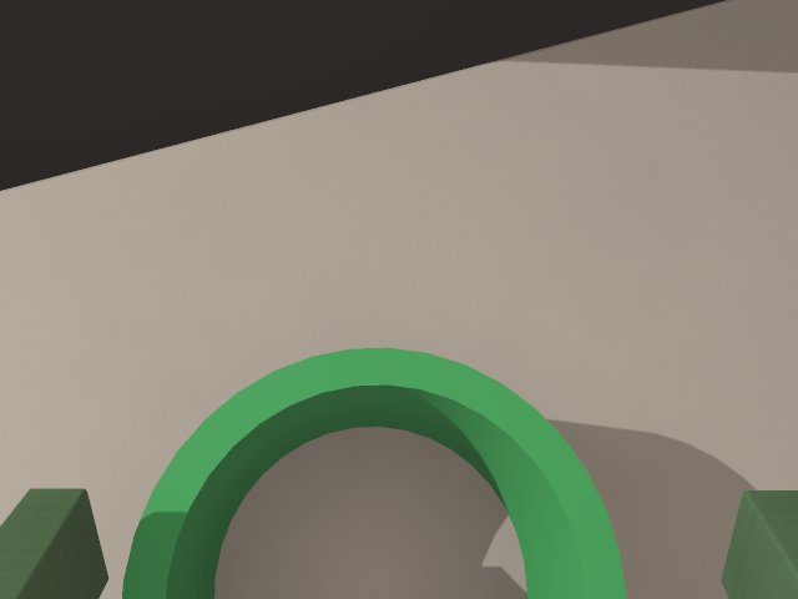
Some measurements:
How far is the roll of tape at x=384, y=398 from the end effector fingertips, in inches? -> ~1.5 in
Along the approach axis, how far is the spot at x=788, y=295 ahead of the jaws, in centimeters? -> ~9.7 cm
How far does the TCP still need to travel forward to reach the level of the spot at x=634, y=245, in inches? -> ~4.1 in
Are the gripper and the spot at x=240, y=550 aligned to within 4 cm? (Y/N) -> N
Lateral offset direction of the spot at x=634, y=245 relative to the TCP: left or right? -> right
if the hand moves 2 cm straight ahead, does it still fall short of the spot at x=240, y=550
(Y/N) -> Y
